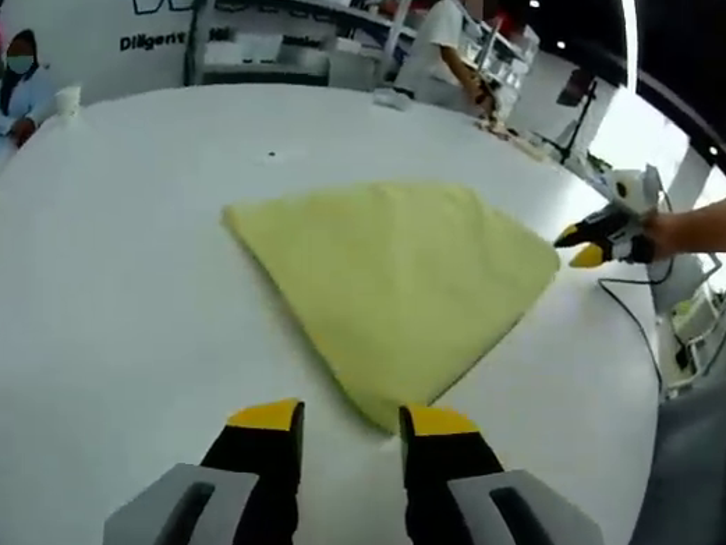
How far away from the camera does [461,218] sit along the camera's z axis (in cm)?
35.4

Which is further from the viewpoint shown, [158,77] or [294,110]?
[158,77]

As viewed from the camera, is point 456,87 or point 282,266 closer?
point 282,266

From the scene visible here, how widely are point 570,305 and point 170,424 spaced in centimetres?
39.7

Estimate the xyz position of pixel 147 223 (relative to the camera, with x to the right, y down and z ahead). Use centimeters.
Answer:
(-18.9, -4.3, 20.7)

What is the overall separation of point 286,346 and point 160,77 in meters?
2.51

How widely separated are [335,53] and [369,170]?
81.40 inches

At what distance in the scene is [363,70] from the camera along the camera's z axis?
6.511 ft

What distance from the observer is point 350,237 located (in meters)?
0.26

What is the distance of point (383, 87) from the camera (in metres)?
2.18

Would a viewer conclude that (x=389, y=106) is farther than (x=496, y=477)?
Yes

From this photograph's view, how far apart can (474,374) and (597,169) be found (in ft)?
13.42

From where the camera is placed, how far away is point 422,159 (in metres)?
0.51

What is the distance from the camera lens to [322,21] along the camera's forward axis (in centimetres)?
198.6

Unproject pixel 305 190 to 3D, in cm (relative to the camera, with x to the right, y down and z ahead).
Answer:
(-6.2, -8.9, 31.0)

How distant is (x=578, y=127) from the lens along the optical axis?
5.119ft

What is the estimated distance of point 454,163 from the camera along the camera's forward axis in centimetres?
55.4

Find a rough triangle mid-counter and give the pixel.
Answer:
(88,303)
